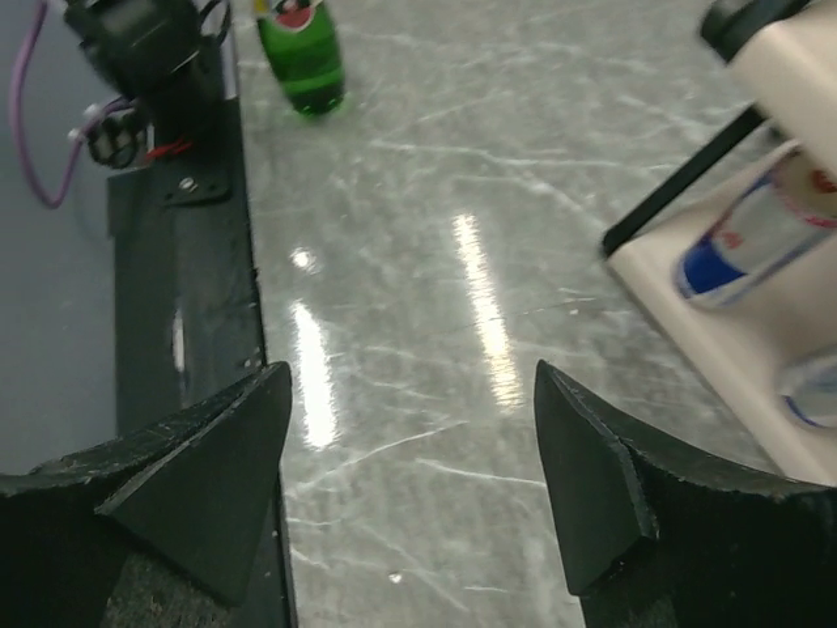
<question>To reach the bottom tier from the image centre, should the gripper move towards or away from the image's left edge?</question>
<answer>away from</answer>
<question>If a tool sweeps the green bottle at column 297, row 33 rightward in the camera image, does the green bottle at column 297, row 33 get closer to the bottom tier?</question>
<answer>yes</answer>
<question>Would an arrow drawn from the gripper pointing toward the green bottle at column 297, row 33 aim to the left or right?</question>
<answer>left</answer>
